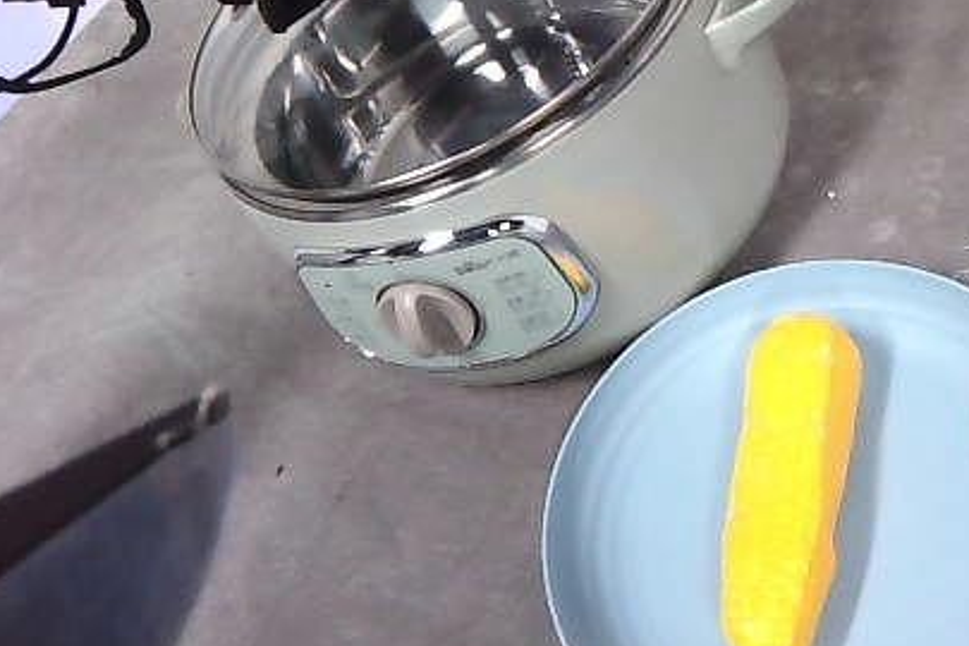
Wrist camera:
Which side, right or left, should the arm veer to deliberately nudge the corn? right
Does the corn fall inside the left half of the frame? no
